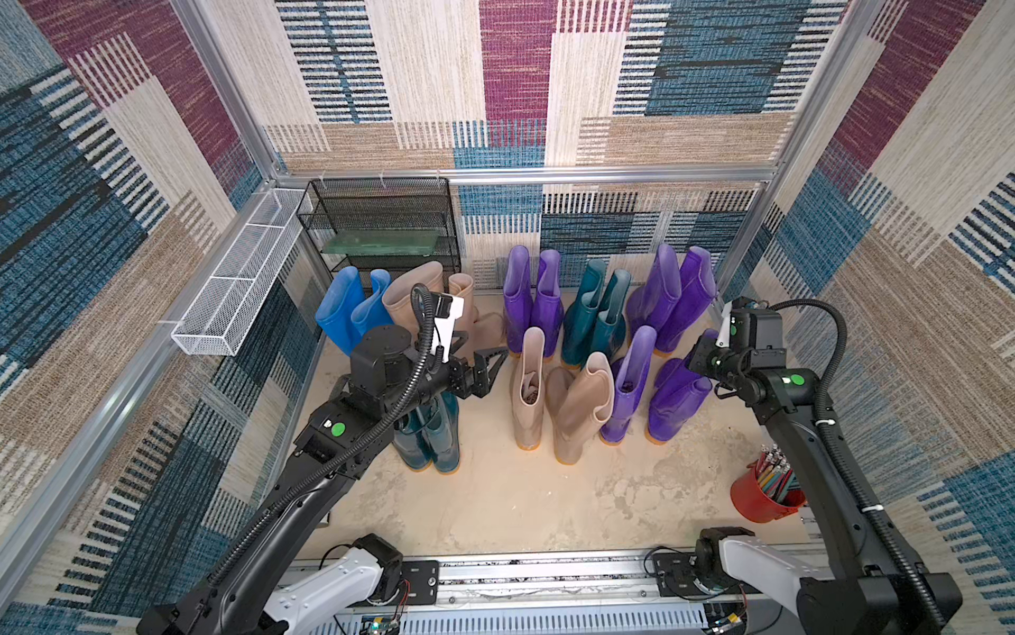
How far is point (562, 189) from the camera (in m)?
1.015
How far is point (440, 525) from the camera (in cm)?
81.6
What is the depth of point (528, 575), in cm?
77.0
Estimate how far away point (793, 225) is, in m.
0.938
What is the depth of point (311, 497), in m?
0.415
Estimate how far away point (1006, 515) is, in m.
0.547
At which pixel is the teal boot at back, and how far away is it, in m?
(579, 317), 0.865 m
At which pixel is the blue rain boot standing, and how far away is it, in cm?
(341, 299), 84.2 cm
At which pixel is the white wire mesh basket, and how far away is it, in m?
(218, 319), 0.720 m
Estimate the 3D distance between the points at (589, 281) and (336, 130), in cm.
65.2
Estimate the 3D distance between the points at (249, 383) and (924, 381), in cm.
125.1
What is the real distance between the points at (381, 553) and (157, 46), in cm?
90.3
